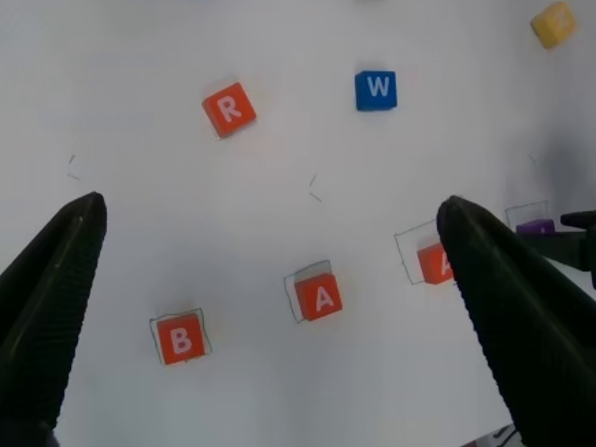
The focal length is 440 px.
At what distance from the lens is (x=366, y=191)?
0.386 metres

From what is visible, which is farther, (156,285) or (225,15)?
(225,15)

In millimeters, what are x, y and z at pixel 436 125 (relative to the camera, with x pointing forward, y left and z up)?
(414, -121, 87)

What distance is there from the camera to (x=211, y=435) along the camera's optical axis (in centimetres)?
33.2

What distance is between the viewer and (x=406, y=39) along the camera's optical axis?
0.401m

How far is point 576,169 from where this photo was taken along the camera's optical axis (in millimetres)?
481

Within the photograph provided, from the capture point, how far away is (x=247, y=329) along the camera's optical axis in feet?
1.128

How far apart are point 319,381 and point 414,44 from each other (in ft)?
0.987

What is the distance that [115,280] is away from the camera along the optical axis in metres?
0.305

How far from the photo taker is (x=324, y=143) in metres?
0.370

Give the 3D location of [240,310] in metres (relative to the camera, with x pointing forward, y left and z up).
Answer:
(0.342, 0.046, -0.068)

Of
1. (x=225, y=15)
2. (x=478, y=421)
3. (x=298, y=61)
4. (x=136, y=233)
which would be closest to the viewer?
(x=136, y=233)

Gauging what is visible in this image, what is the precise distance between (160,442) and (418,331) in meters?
0.235

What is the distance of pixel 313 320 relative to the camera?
0.353m

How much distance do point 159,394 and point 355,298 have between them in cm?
17.6

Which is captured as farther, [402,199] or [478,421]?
[478,421]

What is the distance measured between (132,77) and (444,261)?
295 mm

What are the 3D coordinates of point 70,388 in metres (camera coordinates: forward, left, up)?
(0.291, 0.160, -0.117)

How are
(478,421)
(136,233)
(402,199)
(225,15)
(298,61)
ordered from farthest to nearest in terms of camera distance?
(478,421) → (402,199) → (298,61) → (225,15) → (136,233)

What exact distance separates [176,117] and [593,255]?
322 mm

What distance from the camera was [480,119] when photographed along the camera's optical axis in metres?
0.433

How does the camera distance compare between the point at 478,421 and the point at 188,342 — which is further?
the point at 478,421

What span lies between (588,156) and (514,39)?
0.143 meters
